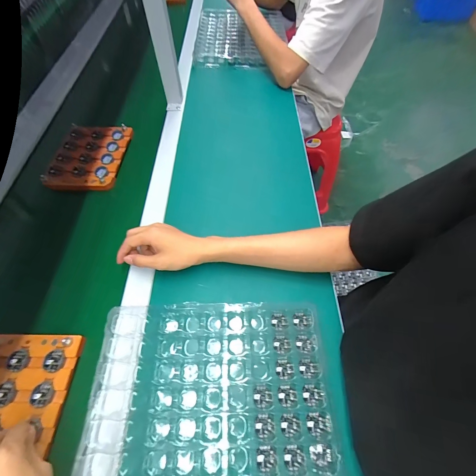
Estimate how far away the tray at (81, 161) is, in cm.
57.7
